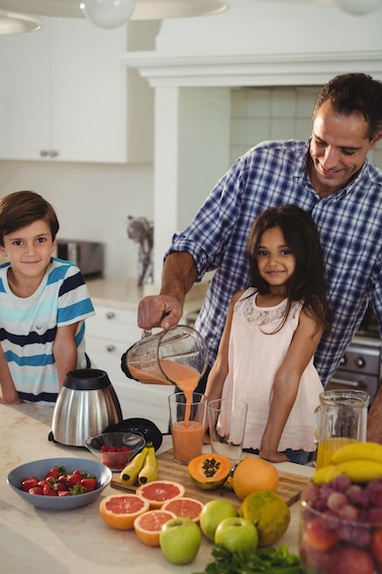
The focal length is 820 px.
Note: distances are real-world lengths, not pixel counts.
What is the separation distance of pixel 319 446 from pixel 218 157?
8.01ft

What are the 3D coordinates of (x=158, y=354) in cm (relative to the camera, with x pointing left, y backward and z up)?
(7, -180, -15)

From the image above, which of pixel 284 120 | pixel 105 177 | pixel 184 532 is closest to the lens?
pixel 184 532

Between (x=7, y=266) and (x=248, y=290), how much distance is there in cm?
70

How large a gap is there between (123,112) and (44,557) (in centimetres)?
278

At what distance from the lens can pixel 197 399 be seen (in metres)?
1.82

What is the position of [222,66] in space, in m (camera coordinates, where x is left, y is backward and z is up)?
(-0.13, -3.31, 0.89)

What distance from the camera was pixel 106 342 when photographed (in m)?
3.75

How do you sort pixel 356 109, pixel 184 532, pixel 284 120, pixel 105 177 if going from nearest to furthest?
1. pixel 184 532
2. pixel 356 109
3. pixel 284 120
4. pixel 105 177

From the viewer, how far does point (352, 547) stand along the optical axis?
1093 mm

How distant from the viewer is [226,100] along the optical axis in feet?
12.7

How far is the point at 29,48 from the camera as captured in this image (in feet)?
13.4

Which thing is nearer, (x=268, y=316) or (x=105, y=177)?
(x=268, y=316)

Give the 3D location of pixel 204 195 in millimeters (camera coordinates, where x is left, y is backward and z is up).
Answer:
(-63, -3791, 423)

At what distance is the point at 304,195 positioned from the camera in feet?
7.39

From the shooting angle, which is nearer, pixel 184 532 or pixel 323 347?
pixel 184 532

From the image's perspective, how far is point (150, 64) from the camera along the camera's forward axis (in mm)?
3434

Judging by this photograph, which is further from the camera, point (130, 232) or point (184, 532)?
point (130, 232)

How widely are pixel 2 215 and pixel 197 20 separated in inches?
56.8

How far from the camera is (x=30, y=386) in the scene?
7.51ft

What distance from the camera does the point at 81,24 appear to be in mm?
3891

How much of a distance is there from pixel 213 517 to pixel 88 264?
120 inches

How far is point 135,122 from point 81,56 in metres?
0.41
